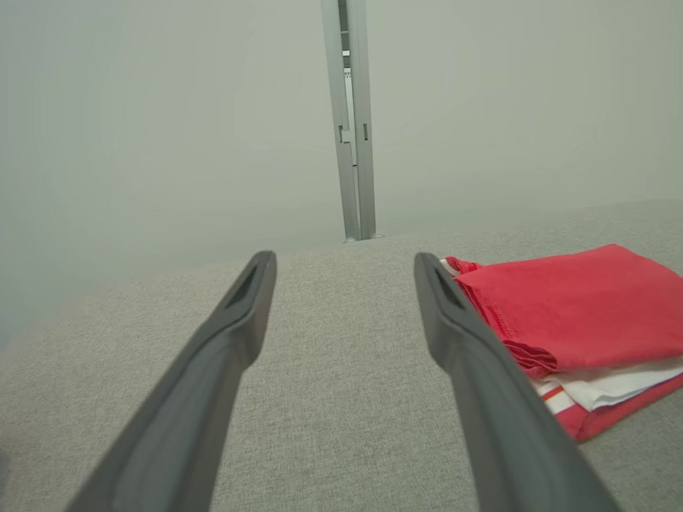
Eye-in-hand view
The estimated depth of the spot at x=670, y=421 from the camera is 231 mm.
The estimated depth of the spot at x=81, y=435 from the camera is 261 mm.
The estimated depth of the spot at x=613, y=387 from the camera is 230 mm.
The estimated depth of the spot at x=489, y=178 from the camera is 841 mm.
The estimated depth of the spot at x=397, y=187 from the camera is 818 mm.
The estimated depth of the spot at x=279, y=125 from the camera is 718 mm.
